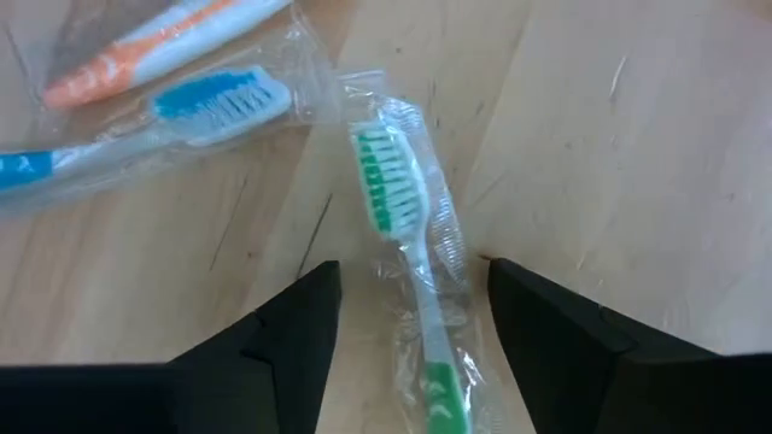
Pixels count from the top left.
In a mirror-image copy of this photo, is the green-bristled toothbrush at [423, 286] to the right or left of the blue-bristled brush at [158, 115]?
Answer:
left
Were the green-bristled toothbrush at [423, 286] and the blue-bristled brush at [158, 115] swapped, would the camera then see the blue-bristled brush at [158, 115] to the left or right of the green-bristled toothbrush at [423, 286]?
Answer:
right
